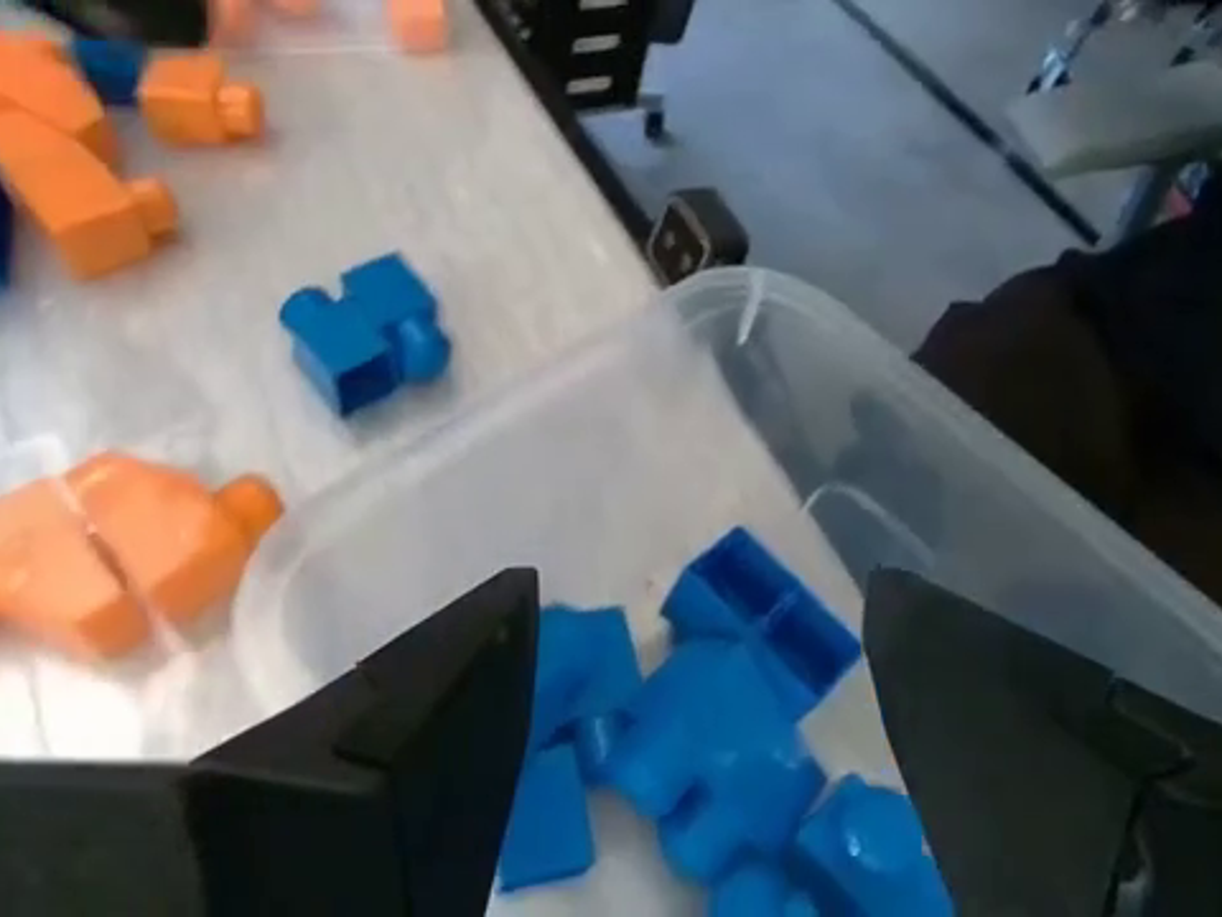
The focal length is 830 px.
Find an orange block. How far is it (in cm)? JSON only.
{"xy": [202, 110], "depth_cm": 44.1}
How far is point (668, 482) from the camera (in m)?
0.384
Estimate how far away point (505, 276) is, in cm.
44.1
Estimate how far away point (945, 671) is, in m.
0.083
